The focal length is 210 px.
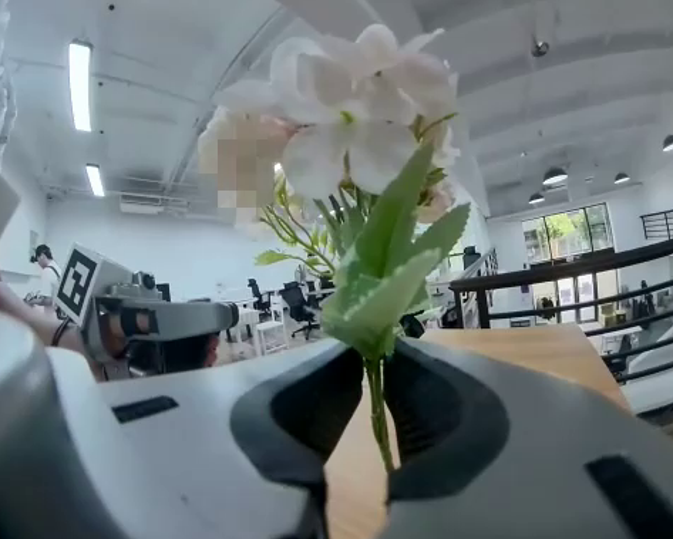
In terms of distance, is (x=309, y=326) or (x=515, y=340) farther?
(x=309, y=326)

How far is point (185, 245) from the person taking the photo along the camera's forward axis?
5.023m

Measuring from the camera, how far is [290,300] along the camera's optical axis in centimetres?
419.5

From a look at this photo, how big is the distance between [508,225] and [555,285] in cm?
292.1

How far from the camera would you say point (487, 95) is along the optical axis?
7.652ft

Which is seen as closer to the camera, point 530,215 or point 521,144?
point 521,144

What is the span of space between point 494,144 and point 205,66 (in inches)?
222.26

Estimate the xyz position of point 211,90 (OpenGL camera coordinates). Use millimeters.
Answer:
(-1634, 2060, -1938)

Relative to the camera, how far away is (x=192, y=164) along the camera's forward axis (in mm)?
3552

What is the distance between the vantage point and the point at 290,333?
14.301ft

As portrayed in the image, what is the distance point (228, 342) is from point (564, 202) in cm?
944.2

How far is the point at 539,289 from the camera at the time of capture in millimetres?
5669

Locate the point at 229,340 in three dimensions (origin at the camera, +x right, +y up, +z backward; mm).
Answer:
(-2138, -1446, -4201)

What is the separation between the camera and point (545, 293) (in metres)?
5.516

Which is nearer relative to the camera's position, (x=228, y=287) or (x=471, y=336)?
(x=471, y=336)

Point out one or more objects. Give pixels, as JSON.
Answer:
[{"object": "blooms", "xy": [346, 114]}]

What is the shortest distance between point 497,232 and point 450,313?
5990 millimetres

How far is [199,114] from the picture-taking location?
231.2cm
